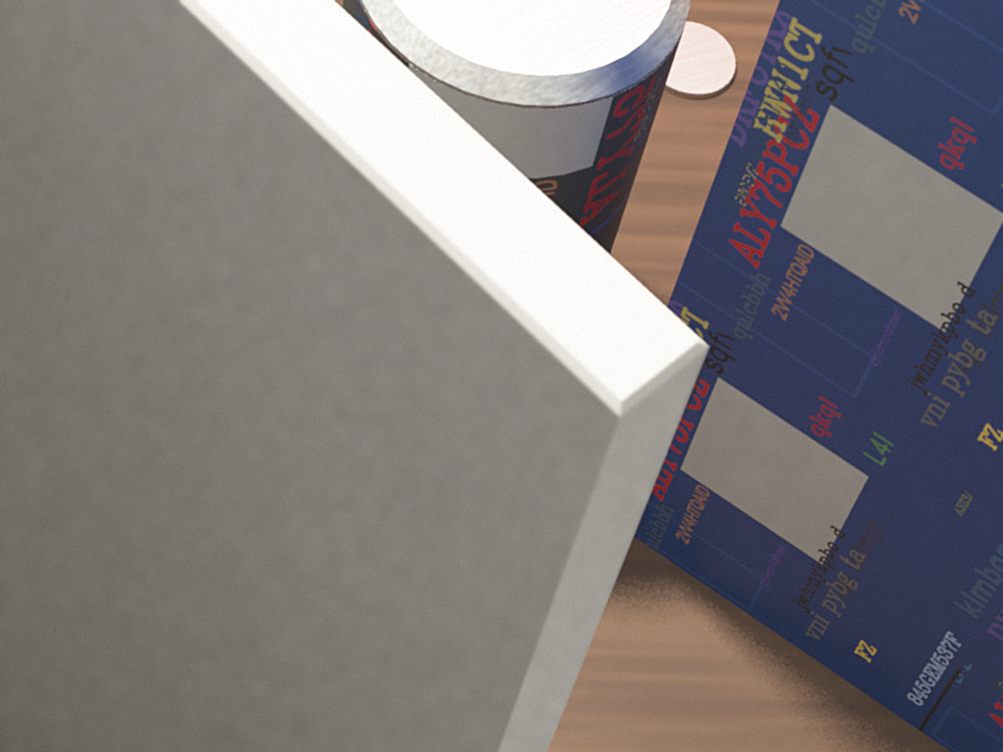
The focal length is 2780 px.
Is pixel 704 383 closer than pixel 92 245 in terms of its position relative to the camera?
No

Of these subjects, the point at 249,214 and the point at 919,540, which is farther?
the point at 919,540

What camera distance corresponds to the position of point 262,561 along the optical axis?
38.8cm

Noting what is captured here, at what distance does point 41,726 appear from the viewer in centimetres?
50.8

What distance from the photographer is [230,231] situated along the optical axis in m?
0.337

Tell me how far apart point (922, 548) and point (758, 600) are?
57 mm

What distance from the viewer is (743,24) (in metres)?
0.692

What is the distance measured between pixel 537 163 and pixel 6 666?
0.137 meters

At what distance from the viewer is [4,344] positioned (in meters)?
0.414

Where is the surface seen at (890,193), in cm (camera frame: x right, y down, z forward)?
(6.7, -3.2, 48.1)

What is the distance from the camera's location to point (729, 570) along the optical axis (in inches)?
23.38

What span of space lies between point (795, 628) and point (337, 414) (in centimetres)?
26.8

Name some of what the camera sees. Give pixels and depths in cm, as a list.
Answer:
- coin (700, 64): 68.0 cm

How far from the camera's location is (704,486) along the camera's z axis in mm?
577

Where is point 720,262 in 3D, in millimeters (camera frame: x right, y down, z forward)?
(41, -21, 523)

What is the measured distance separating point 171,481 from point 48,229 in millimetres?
42

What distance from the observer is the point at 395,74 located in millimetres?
312

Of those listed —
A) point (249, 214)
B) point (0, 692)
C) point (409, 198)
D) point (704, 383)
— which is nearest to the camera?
point (409, 198)
